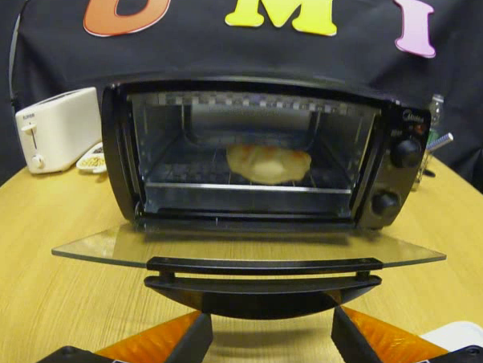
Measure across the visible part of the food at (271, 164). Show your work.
Physical size ~ 8.9 cm
Opposite edges: (227, 161), (308, 168)
Size in the image = sqrt((308 - 227)**2 + (168 - 161)**2) = 81 px
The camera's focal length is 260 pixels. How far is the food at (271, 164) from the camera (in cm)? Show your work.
Distance = focal length * physical size / size in the image = 260 * 8.9 / 81 = 28.6 cm
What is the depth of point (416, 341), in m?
0.09
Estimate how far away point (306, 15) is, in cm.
53.7
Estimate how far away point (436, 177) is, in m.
0.52
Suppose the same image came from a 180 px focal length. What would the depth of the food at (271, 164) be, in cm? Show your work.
Distance = focal length * physical size / size in the image = 180 * 8.9 / 81 = 19.8 cm
